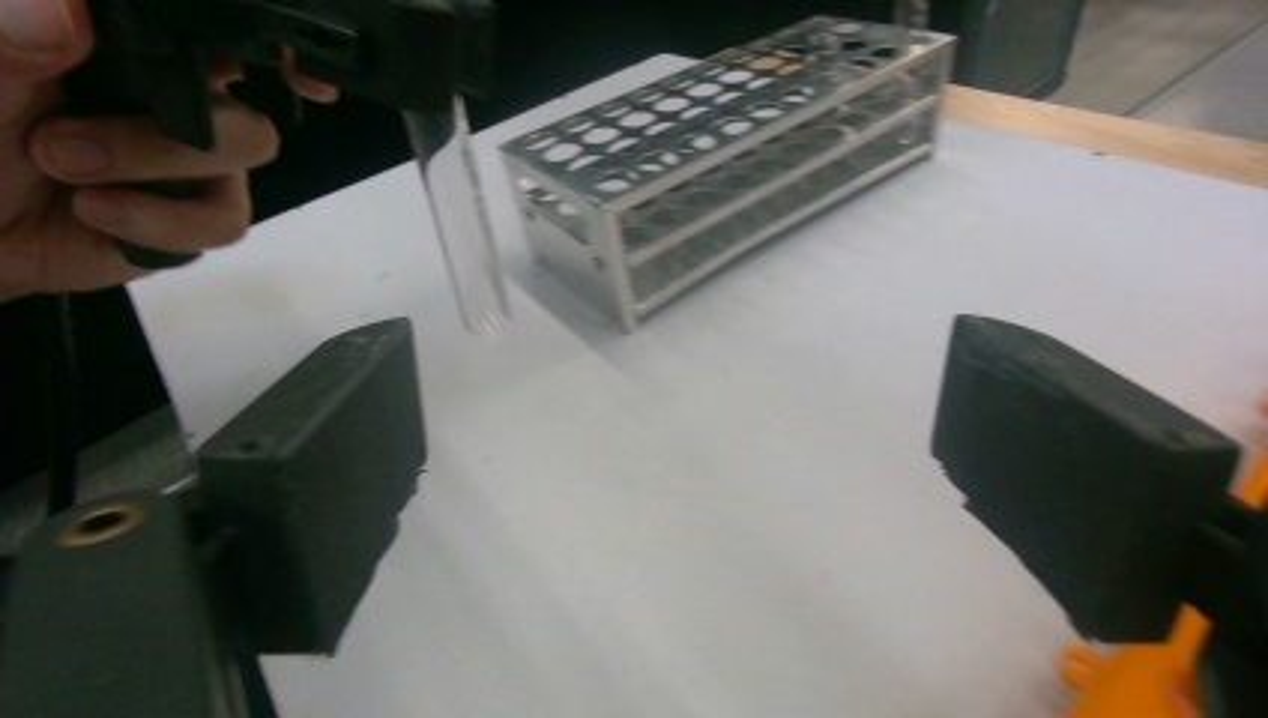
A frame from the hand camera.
Operator: how long the metal rack at (x=734, y=148) is? Tell me briefly.
Robot: around 258 mm
Operator: Report the depth value at the metal rack at (x=734, y=148). Answer in a sentence.
Robot: Its depth is about 308 mm.
